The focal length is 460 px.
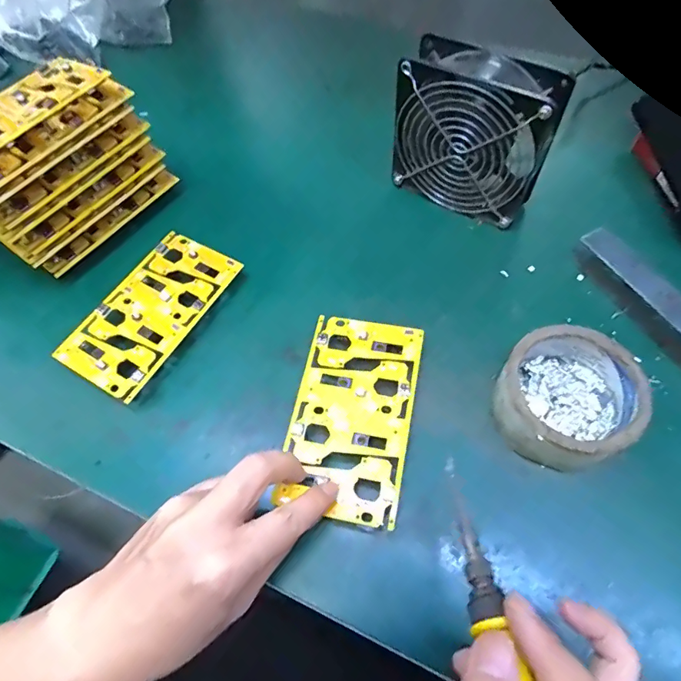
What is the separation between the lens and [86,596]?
23.4 centimetres

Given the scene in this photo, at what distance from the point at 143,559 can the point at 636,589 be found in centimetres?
27.4

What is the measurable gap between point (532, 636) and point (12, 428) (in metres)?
0.380

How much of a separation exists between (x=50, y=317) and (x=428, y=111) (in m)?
0.350

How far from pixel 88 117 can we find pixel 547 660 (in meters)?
0.434

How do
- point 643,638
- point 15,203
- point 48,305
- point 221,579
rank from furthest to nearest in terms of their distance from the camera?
point 48,305, point 15,203, point 643,638, point 221,579

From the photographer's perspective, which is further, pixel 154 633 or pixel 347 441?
pixel 347 441

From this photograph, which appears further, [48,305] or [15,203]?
[48,305]

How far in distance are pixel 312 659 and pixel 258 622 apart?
44mm

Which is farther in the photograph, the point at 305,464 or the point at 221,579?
the point at 305,464

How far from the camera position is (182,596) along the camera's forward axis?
212mm

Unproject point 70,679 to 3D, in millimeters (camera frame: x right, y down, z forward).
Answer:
(-130, 163, 220)

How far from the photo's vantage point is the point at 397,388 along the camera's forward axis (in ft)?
1.041

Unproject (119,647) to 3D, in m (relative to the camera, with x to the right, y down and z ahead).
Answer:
(-0.106, 0.147, 0.219)

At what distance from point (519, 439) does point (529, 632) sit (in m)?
0.130

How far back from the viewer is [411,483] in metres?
0.305

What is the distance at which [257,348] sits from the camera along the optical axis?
0.359 m

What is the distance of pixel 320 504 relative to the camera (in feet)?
0.867

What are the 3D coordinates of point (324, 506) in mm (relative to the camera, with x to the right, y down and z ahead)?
(-9, 96, 265)

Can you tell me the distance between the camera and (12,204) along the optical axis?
1.126ft

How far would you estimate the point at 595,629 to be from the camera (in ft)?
0.710

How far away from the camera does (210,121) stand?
1.713ft

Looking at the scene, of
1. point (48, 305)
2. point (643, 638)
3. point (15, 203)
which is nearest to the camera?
point (643, 638)
